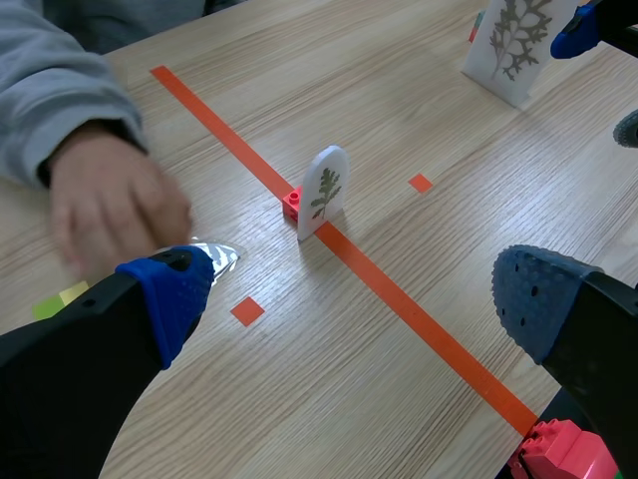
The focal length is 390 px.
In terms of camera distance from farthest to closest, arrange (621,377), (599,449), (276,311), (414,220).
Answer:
1. (414,220)
2. (276,311)
3. (599,449)
4. (621,377)

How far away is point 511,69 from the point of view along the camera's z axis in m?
0.458

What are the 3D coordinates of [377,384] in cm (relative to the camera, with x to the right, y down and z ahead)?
(4.1, 10.3, 29.6)

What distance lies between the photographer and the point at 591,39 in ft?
0.909

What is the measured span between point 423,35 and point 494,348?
448mm

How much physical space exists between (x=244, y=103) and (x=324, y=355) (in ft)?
1.004

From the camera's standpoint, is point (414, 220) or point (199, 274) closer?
point (199, 274)

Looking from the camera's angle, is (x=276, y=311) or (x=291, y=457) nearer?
(x=291, y=457)

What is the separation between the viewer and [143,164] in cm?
31.9

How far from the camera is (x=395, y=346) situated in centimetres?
31.1

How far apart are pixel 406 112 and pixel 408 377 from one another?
30.8 cm

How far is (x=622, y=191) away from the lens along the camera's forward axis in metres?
0.415

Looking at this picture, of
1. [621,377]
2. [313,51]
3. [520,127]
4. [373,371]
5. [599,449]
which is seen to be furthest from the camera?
[313,51]

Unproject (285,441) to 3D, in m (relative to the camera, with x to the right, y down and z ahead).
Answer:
(-0.026, 0.135, 0.272)

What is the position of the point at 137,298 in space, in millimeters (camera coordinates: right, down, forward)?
(-41, 11, 86)

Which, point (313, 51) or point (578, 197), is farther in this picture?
point (313, 51)

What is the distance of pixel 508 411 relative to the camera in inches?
11.42

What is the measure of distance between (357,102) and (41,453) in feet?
1.508

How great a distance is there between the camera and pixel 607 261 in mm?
366

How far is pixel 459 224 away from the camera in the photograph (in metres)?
0.379

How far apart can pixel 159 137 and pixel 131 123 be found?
0.074 meters

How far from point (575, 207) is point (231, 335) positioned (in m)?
0.362

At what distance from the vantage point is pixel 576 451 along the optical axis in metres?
0.240
